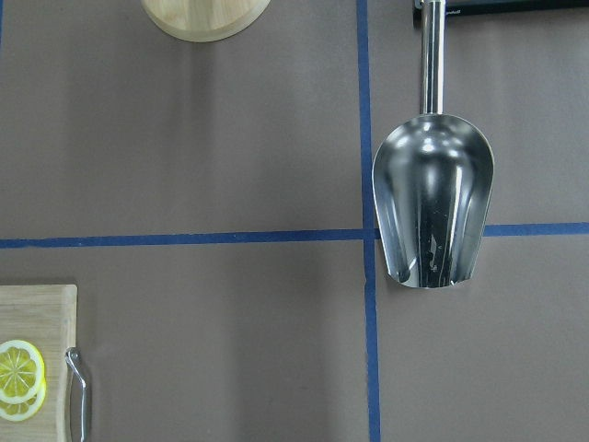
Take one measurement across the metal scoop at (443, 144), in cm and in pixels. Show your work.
Actual size ~ 8.5 cm
Endpoints: (381, 144), (489, 144)
Size in the image = 489 - 381 = 108 px
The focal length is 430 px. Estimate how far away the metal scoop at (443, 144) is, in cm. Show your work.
Distance = focal length * actual size / size in the image = 430 * 8.5 / 108 = 33.8 cm
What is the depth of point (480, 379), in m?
0.37
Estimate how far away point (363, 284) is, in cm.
38.9
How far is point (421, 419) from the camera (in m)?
0.37
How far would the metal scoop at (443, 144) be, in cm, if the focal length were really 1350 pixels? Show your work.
Distance = focal length * actual size / size in the image = 1350 * 8.5 / 108 = 106.2 cm
